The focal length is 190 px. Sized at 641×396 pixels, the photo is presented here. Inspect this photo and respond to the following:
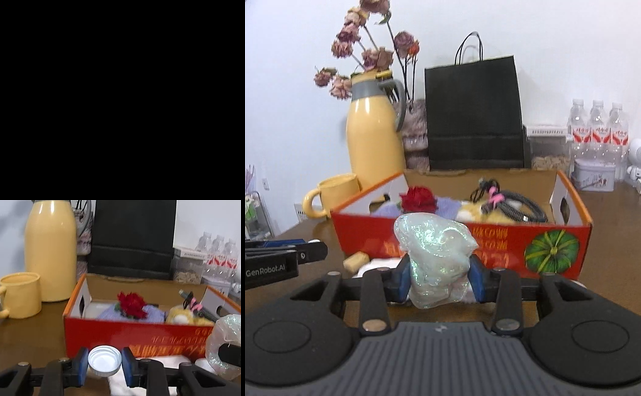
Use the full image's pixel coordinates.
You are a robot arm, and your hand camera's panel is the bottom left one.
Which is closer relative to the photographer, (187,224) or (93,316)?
(93,316)

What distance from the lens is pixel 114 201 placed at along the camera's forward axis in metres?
0.533

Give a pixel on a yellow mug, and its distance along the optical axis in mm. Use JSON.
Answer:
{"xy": [18, 295], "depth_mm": 336}

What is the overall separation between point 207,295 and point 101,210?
0.397m

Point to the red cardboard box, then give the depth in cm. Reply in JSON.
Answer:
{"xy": [130, 337], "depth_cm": 24.6}

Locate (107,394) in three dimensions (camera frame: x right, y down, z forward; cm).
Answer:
(-1.4, 11.7, 20.6)

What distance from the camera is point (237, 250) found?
687 mm

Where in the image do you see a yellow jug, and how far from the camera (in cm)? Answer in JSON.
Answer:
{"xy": [51, 253], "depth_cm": 41.1}

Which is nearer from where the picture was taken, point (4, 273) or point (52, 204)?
point (52, 204)

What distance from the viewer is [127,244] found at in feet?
1.886

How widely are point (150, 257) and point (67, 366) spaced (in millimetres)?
527

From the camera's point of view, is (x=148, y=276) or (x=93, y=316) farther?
(x=148, y=276)

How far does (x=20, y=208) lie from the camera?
0.610 metres

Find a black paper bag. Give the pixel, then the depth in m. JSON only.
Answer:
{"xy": [133, 233], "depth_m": 0.564}

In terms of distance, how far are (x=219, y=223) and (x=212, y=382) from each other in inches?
29.94

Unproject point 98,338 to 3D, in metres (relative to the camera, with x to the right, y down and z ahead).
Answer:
(-0.029, 0.054, 0.245)

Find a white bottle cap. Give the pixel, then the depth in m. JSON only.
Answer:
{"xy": [104, 359], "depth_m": 0.135}

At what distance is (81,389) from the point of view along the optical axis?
209 millimetres

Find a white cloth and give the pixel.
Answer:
(128,391)

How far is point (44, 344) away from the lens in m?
0.286

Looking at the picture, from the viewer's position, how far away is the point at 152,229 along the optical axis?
556mm

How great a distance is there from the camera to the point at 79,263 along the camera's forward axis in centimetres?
59.6

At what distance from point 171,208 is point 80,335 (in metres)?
0.485
